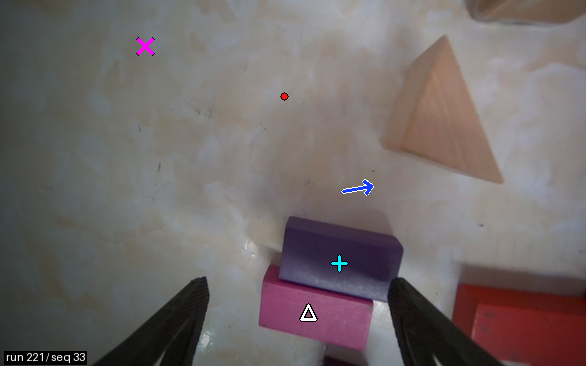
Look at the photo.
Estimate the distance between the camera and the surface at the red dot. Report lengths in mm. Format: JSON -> {"value_mm": 113}
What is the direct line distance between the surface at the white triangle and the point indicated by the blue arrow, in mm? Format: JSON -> {"value_mm": 74}
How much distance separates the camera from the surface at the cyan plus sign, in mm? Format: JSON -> {"value_mm": 107}
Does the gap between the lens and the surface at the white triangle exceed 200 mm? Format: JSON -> {"value": false}
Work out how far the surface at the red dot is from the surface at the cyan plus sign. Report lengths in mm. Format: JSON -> {"value_mm": 89}
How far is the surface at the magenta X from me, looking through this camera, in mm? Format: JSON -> {"value_mm": 119}
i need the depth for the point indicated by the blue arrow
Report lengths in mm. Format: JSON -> {"value_mm": 114}
